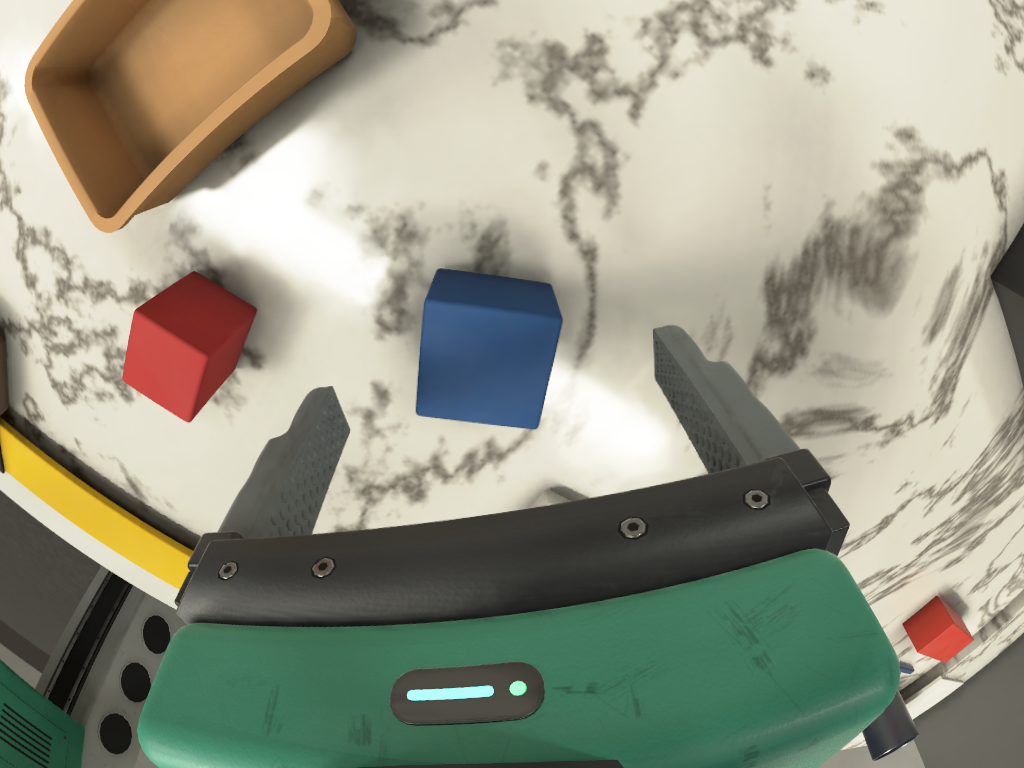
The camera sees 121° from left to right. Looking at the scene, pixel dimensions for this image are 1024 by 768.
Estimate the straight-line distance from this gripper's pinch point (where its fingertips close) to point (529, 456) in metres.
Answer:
0.10

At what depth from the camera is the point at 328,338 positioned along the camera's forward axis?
0.704ft

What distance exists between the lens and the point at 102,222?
135 mm

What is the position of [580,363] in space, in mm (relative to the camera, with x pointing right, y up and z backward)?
(32, 10, -225)

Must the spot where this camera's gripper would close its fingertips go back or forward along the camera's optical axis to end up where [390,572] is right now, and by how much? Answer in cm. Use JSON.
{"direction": "back", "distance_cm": 9.5}

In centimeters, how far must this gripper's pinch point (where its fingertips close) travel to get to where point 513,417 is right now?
3.1

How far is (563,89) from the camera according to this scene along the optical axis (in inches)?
6.44

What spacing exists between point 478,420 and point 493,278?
0.06 m

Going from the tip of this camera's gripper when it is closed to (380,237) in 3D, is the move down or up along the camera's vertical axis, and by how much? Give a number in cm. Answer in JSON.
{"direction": "up", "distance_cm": 6.0}

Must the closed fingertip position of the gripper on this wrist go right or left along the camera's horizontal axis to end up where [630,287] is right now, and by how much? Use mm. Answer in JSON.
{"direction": "right", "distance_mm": 58}

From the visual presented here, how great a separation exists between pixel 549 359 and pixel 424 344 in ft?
0.15

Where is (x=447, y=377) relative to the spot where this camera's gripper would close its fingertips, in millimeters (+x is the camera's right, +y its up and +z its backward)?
(-18, 2, -16)

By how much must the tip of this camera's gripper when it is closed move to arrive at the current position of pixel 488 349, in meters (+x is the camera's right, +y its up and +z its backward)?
(-0.002, 0.012, -0.011)

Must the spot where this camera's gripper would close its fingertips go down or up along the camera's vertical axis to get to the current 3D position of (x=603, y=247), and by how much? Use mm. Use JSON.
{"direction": "up", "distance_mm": 57}

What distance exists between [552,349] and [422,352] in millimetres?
48

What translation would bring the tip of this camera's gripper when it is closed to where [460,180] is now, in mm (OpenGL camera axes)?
(-14, 80, -17)

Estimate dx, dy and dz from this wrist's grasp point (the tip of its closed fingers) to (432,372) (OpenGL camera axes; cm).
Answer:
(-2.3, 0.3, -1.5)

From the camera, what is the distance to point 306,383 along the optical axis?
0.742ft

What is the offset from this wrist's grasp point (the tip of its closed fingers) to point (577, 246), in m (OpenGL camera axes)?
(0.034, 0.057, -0.032)

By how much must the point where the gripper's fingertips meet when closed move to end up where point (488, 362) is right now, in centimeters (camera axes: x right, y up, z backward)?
(-0.2, 0.7, -1.4)
